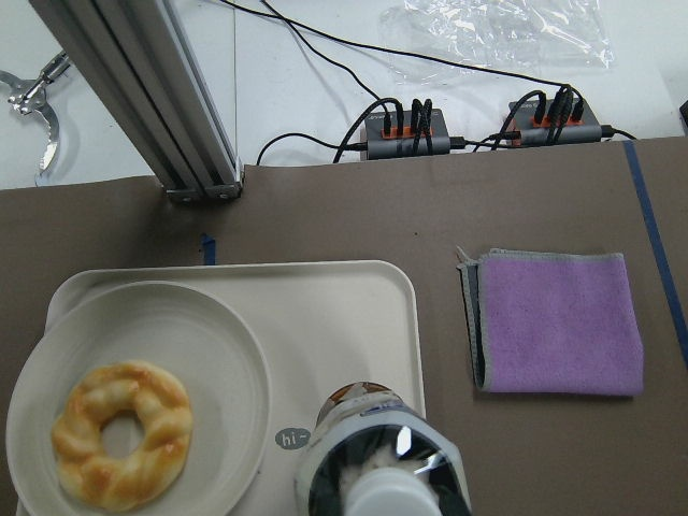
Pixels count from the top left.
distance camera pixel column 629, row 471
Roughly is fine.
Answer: 0.38 m.
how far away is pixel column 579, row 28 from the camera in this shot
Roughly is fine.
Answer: 0.66 m.
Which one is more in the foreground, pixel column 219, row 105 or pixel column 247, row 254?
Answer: Pixel column 247, row 254.
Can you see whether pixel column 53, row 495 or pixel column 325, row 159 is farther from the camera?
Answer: Pixel column 325, row 159.
